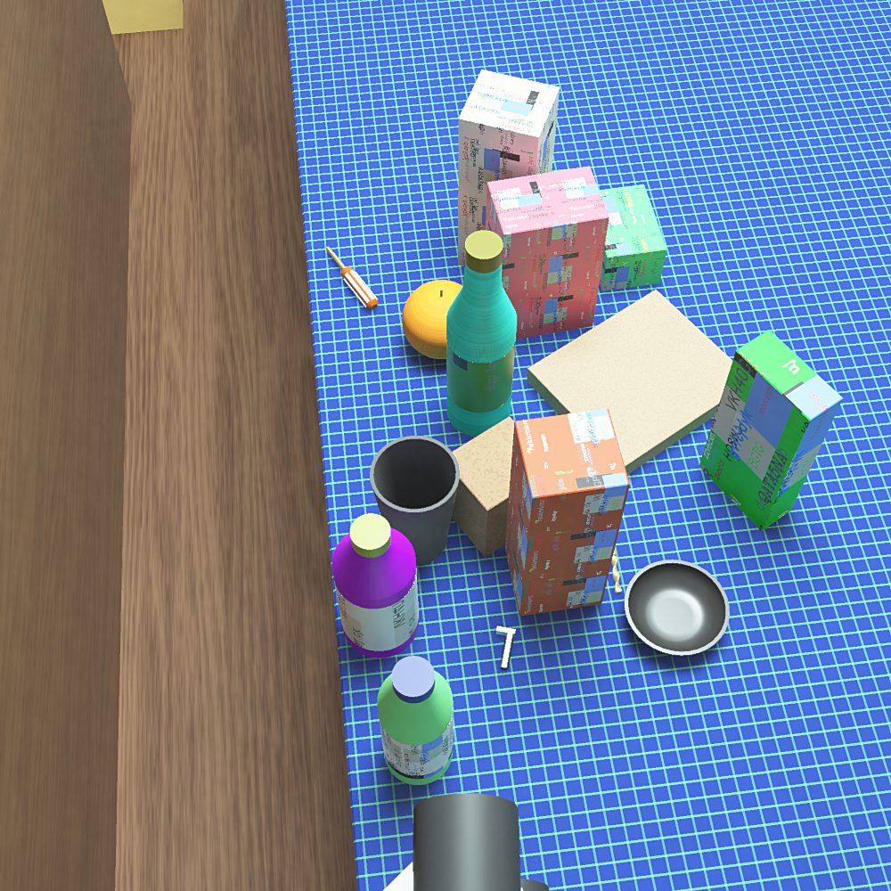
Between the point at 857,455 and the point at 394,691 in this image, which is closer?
the point at 394,691

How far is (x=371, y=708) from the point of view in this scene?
1006 mm

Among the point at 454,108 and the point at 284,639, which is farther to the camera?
the point at 284,639

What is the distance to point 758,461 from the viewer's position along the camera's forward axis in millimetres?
1036

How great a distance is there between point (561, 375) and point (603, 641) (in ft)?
0.858

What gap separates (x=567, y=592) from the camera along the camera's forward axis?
3.362 ft

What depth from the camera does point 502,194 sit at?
1.101 metres

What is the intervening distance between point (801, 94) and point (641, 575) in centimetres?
65.8

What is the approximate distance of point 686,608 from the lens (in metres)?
1.049

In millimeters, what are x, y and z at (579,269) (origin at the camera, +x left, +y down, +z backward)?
(-124, -162, -1139)

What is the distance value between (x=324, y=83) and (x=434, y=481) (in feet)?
1.913

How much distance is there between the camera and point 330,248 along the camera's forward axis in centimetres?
126.4

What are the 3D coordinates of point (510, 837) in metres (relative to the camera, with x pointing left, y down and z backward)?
(-0.032, 0.192, -0.607)

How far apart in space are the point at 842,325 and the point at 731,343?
0.375 feet

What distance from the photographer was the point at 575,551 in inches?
37.94

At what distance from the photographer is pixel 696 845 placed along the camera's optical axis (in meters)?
0.946

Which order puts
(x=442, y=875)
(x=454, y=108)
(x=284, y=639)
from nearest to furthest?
(x=442, y=875)
(x=454, y=108)
(x=284, y=639)
